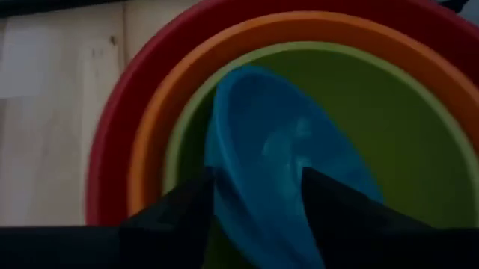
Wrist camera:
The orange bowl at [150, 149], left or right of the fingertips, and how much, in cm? Left by 6 centimetres.
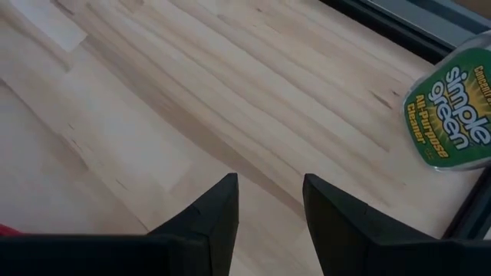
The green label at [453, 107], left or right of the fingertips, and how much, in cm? Right by 18 centimetres.
